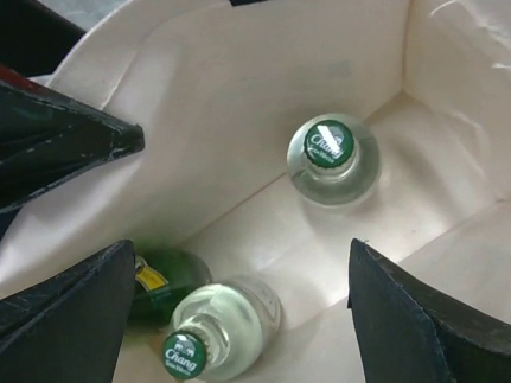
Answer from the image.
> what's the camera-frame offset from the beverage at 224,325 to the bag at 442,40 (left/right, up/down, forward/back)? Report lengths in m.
right 0.115 m, then up 0.162 m, then back 0.058 m
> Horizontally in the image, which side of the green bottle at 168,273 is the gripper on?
right
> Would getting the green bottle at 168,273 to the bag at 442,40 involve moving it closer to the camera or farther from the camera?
closer
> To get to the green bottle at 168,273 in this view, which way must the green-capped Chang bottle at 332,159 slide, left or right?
left
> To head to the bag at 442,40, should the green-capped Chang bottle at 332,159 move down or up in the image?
up
